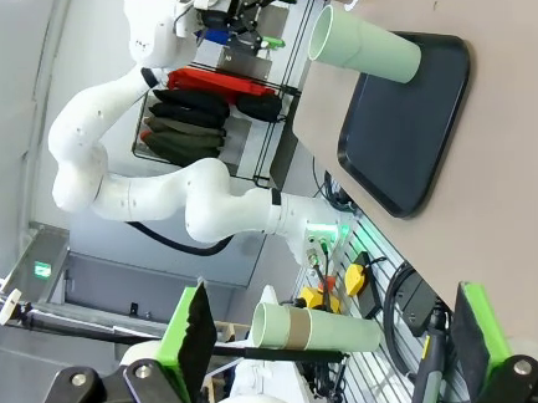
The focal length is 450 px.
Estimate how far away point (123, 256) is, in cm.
442.6
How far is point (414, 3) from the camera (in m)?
0.726
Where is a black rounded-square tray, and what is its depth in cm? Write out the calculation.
Location: (399, 123)
Endpoints: (373, 197), (430, 35)
Apparent span = √((430 − 373)² + (197 − 35)²) = 172 px
True span ≈ 26.5 cm
Distance = focal length × true span / apparent span = 450 × 26.5 / 172 = 69.3 cm
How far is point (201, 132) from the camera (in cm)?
410.4
